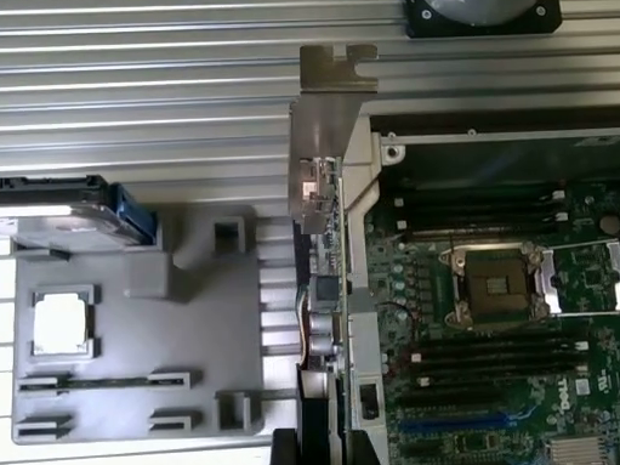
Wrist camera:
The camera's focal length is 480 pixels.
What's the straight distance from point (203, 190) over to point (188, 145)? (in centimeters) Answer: about 4.7 cm
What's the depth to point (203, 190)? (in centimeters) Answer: about 45.3 cm
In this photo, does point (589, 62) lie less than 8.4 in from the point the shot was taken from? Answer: nope
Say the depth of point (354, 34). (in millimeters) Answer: about 499 mm
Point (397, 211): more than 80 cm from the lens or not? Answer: nope
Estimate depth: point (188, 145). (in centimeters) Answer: about 46.1 cm
